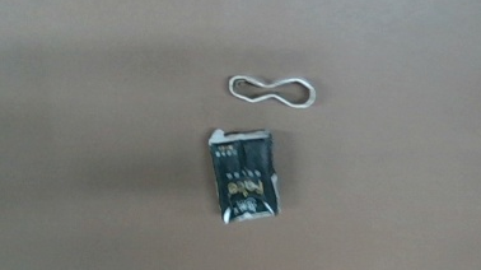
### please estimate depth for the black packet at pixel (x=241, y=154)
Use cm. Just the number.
41.3

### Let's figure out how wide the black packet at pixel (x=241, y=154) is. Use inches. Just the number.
1.9

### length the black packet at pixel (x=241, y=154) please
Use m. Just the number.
0.076

